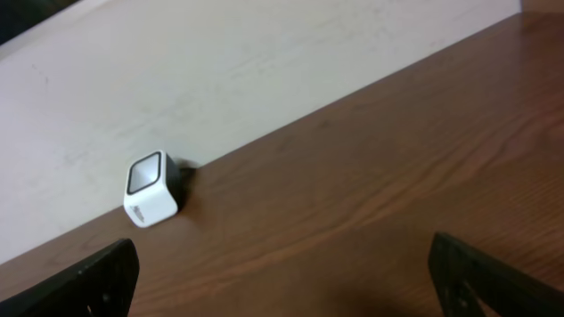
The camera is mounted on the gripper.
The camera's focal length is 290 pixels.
Camera distance of the spot at pixel 355,176? In meters, please. Roughly is fine. Number only.
0.39
Camera distance of the spot at pixel 502,175? In meters, please. Roughly is fine. Number only.
0.29
Camera distance of the spot at pixel 397,12? In meters, please. Roughly is fine. Number only.
0.55
